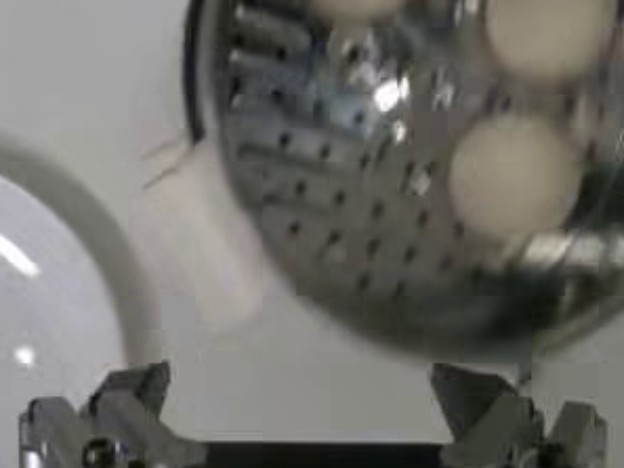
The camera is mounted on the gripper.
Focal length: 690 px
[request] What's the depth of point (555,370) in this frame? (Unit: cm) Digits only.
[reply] 62.6
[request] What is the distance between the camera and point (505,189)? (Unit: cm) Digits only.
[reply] 38.8
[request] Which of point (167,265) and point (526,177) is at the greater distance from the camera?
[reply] point (167,265)
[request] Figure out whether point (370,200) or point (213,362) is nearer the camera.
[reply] point (370,200)
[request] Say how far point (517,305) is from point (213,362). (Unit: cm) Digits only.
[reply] 25.4
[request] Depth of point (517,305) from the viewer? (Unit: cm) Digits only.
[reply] 38.2
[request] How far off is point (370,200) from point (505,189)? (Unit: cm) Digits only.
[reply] 7.5
